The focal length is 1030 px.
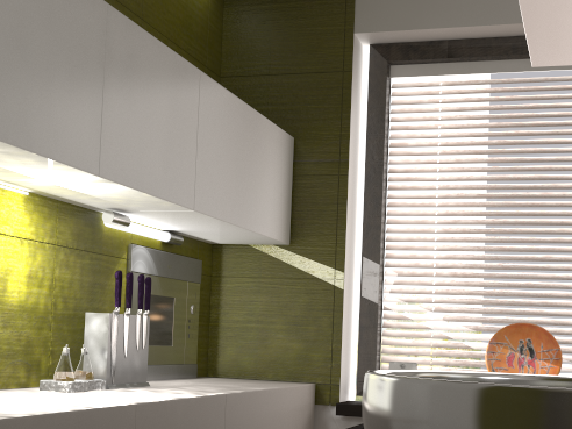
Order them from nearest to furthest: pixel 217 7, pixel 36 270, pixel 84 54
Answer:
1. pixel 84 54
2. pixel 36 270
3. pixel 217 7

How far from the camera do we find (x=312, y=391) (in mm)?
3979

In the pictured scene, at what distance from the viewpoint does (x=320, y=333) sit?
4.07m

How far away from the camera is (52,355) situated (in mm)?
2950

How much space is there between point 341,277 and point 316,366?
0.37m

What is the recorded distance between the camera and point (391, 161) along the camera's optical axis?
4.29 m

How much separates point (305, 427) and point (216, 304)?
650 mm

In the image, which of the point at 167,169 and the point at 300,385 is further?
the point at 300,385

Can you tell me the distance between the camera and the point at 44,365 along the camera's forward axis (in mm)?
2905

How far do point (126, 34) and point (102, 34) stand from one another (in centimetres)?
14

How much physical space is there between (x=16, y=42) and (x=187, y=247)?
1897 mm

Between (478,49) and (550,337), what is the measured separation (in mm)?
1874

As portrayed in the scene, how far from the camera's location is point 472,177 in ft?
13.7

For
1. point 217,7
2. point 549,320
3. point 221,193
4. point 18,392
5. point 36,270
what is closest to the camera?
point 18,392

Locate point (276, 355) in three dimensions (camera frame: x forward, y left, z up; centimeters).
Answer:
(411, 4, -56)

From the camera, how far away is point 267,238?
3920 mm

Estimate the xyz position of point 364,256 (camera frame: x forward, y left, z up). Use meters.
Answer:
(4.22, -0.32, -0.17)

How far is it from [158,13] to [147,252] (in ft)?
2.82

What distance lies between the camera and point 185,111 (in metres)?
3.06

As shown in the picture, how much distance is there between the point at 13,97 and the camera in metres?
2.13

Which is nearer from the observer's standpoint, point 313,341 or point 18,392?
point 18,392

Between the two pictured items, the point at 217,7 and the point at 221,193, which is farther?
the point at 217,7

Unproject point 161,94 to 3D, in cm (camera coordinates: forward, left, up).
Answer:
(288, 35, 33)
